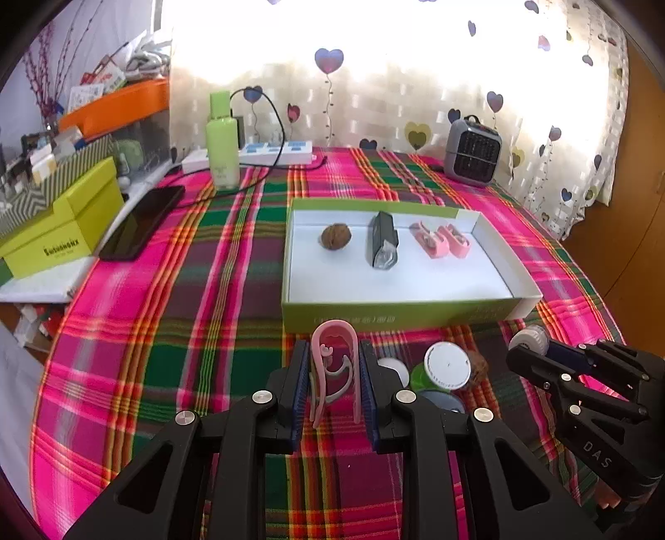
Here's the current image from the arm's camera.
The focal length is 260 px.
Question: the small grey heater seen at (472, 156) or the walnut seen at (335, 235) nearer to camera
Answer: The walnut

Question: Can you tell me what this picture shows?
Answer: A black gripper holds a pink clip over a colorful plaid tablecloth, with an open box of small items, a green bottle and other objects in front of a heart-patterned curtain.

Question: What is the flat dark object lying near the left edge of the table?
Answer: A black smartphone

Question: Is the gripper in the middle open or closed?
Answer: Partly closed, around a pink clip

